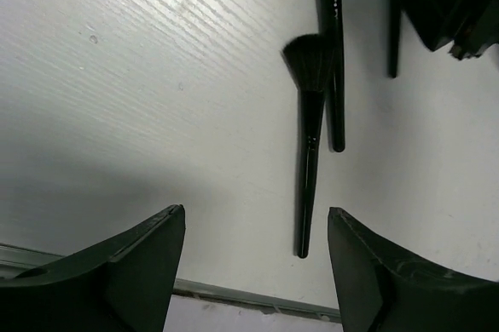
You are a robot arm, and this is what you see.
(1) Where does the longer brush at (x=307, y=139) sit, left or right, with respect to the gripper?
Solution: Looks like right.
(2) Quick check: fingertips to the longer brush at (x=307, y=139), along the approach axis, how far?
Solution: Something like 4 inches.
